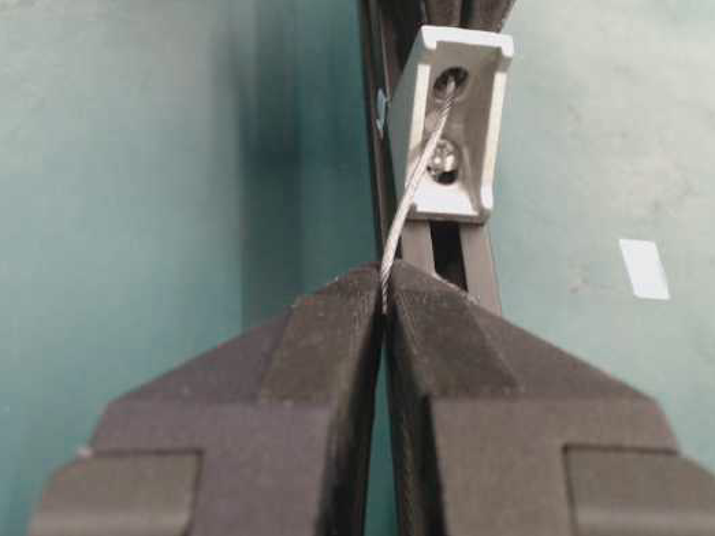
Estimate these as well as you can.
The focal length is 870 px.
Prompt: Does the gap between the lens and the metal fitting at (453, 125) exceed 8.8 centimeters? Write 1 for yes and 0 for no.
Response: 1

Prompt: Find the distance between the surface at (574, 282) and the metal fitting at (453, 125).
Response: Approx. 6.1 centimeters.

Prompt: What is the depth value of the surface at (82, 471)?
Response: Approx. 6.1 centimeters.

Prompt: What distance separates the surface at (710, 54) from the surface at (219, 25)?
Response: Approx. 15.8 centimeters.

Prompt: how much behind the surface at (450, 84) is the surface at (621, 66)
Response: Approx. 9.0 centimeters.

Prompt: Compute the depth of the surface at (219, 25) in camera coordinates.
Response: Approx. 24.0 centimeters.

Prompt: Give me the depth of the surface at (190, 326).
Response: Approx. 19.3 centimeters.

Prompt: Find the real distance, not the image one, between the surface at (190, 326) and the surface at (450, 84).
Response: Approx. 7.7 centimeters.

